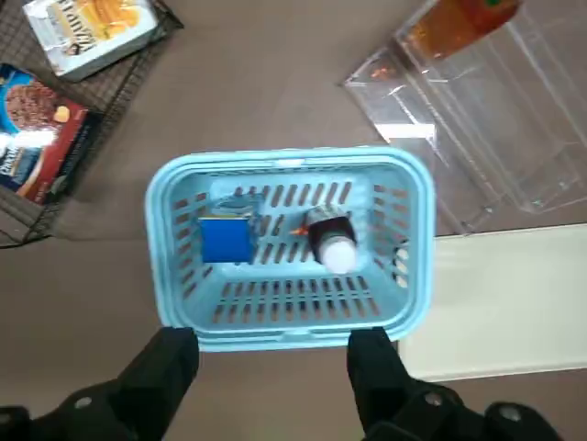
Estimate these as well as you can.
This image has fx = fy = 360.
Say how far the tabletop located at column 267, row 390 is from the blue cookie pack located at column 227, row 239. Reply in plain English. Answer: Straight-line distance, the tabletop to the blue cookie pack: 37.0 centimetres.
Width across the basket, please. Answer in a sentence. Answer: For the basket, the width is 32.3 centimetres.
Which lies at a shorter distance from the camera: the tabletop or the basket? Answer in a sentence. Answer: Between the tabletop and the basket, the one closer to the camera is the basket.
